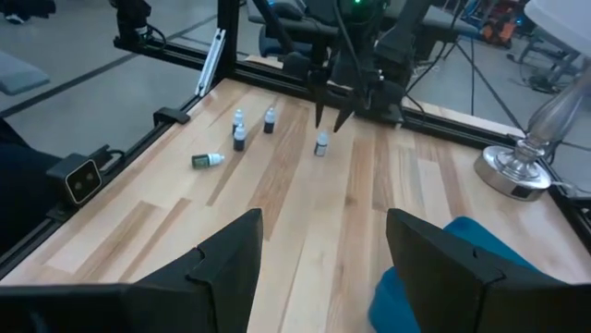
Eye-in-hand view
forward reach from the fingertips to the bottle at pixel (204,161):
33.2 centimetres
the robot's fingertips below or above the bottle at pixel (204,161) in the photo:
below
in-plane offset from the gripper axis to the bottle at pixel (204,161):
15.0 centimetres left / 9.4 centimetres down
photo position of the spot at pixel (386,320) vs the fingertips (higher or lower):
lower
